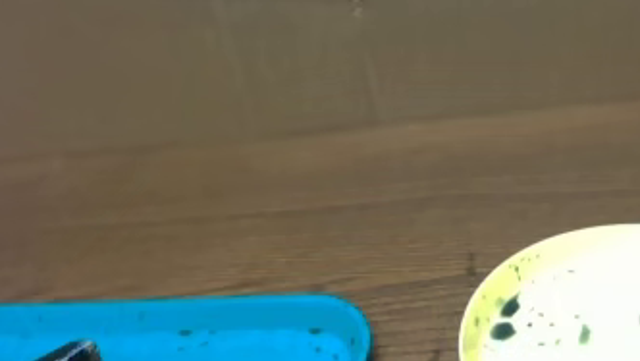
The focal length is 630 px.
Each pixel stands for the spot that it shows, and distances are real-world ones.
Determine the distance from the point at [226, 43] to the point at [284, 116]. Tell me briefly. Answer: approx 3.8 inches
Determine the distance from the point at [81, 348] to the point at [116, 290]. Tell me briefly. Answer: approx 16.5 inches
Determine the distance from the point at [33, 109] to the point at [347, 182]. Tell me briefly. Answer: approx 16.5 inches
